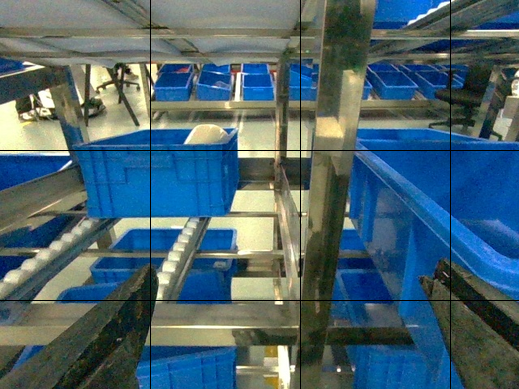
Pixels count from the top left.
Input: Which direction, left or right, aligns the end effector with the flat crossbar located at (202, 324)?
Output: left
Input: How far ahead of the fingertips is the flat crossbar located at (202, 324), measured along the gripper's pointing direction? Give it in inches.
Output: 8.1
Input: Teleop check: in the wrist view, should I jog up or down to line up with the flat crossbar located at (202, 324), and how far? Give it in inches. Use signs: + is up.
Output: -11.0
